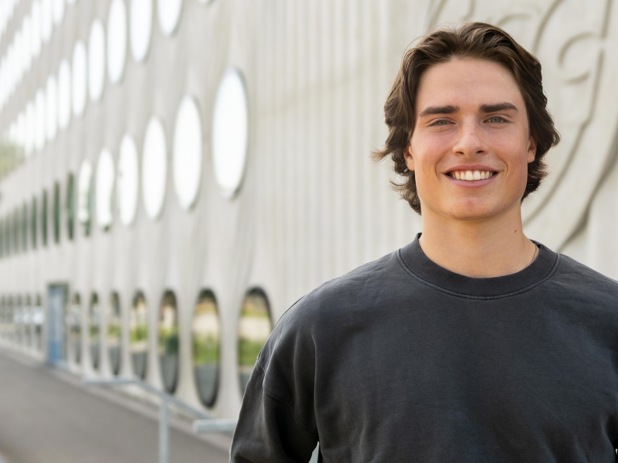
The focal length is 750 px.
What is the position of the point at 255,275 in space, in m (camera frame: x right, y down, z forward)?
(-0.71, 0.58, 10.00)

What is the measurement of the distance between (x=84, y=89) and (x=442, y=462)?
2071 centimetres

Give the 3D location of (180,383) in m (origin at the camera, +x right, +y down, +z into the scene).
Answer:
(-2.14, 2.54, 12.65)

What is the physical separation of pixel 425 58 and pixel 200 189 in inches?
423

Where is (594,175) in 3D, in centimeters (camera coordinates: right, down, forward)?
(173, -34, 447)

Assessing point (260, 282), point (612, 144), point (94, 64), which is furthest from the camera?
point (94, 64)

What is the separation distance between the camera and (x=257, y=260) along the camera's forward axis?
9.96m

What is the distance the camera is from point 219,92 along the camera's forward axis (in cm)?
1139

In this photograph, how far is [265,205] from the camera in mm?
9515

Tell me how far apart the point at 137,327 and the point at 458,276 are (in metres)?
14.5

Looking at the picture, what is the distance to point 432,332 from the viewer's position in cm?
151

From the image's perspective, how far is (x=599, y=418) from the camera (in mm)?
1442

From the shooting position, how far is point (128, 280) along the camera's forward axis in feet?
52.8

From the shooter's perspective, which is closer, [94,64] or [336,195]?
[336,195]

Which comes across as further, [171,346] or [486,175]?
[171,346]

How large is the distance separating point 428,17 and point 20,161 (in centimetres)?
2696

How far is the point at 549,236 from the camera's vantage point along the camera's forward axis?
4827mm

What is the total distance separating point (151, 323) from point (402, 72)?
13.3 meters

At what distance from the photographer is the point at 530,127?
67.7 inches

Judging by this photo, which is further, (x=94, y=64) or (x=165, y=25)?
(x=94, y=64)

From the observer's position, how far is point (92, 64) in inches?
788

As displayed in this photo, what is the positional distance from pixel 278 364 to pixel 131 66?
15678 millimetres

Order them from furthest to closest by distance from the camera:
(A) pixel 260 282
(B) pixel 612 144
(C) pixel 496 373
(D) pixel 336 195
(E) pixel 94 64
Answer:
(E) pixel 94 64 > (A) pixel 260 282 > (D) pixel 336 195 > (B) pixel 612 144 > (C) pixel 496 373
